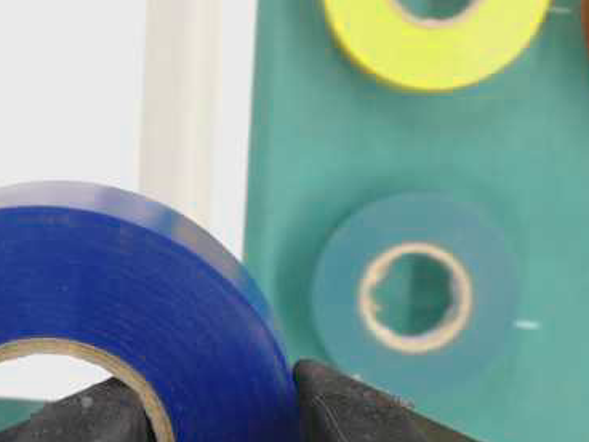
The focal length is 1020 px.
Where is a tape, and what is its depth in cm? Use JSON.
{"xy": [420, 55], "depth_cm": 34.2}
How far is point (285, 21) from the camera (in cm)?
36.1
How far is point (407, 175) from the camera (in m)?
0.367
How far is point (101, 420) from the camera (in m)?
0.122
